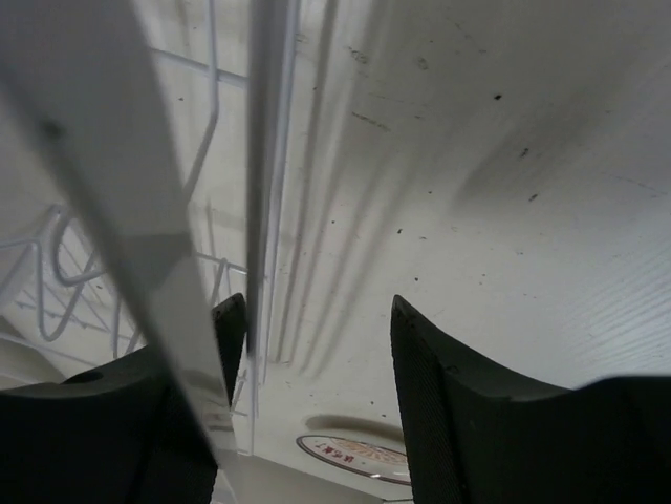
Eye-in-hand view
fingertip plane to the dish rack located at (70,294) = 12.8 centimetres
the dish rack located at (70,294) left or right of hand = Left
